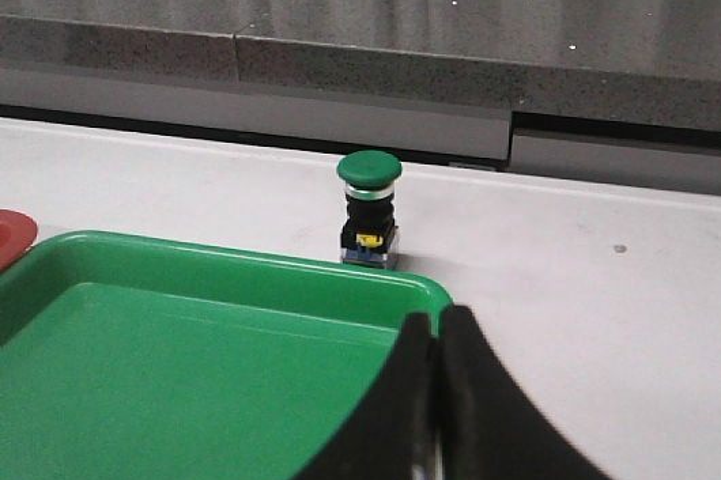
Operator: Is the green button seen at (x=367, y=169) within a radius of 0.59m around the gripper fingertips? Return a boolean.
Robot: true
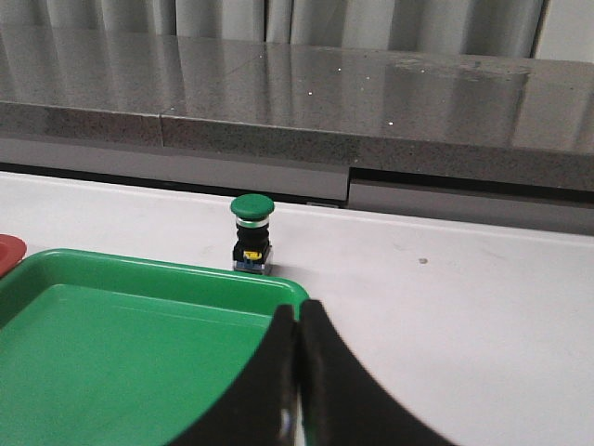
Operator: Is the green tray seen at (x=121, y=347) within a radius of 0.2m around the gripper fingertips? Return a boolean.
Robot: false
